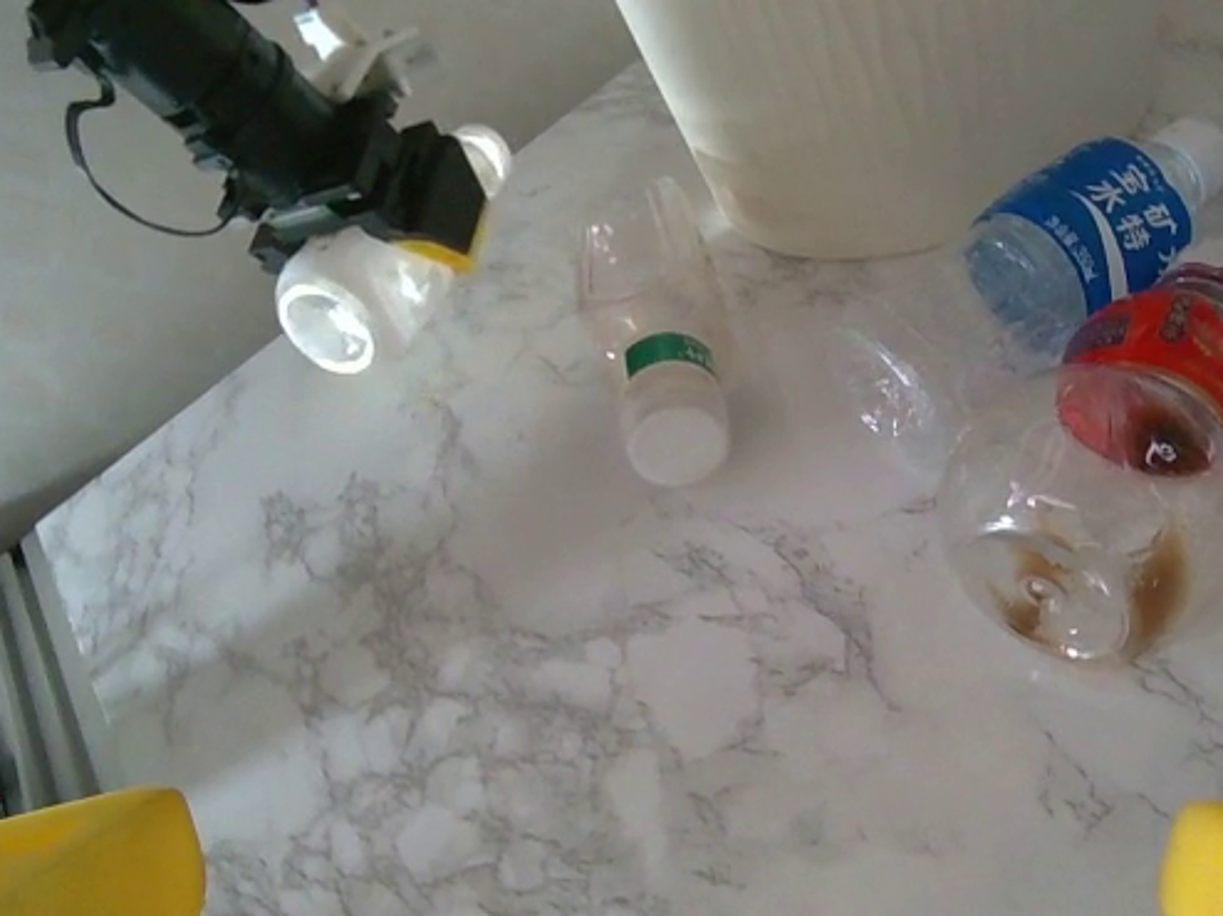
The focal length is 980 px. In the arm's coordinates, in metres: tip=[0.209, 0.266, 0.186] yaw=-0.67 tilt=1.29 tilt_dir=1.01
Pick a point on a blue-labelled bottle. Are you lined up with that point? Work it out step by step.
Blue-labelled bottle: at (1085, 233)
Spot straight below the gripper: below the picture
Error right in the picture ≈ 0.097 m
Error up in the picture ≈ 0.238 m
Picture right, in the arm's axes = (cos(yaw), sin(yaw)) = (cos(-0.67), sin(-0.67)) = (0.784, -0.621)
Picture up, in the arm's axes = (-sin(yaw), cos(yaw)) = (0.621, 0.784)
Move = error right × picture right + error up × picture up = 0.097 × (0.784, -0.621) + 0.238 × (0.621, 0.784) = (0.224, 0.126) m
Target = tip + move = (0.209, 0.266) + (0.224, 0.126) = (0.433, 0.392) m
Distance to move = √(0.224² + 0.126²) = 0.257 m
Lined up (within 0.02 m)? 0.257 ≥ 0.02, so no
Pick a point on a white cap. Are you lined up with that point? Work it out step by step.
White cap: at (672, 402)
Spot straight below the gripper: below the picture
Error right in the picture ≈ -0.051 m
Error up in the picture ≈ 0.235 m
Picture right, in the arm's axes = (cos(yaw), sin(yaw)) = (cos(-0.67), sin(-0.67)) = (0.784, -0.621)
Picture up, in the arm's axes = (-sin(yaw), cos(yaw)) = (0.621, 0.784)
Move = error right × picture right + error up × picture up = -0.051 × (0.784, -0.621) + 0.235 × (0.621, 0.784) = (0.106, 0.216) m
Target = tip + move = (0.209, 0.266) + (0.106, 0.216) = (0.315, 0.482) m
Distance to move = √(0.106² + 0.216²) = 0.241 m
Lined up (within 0.02 m)? 0.241 ≥ 0.02, so no
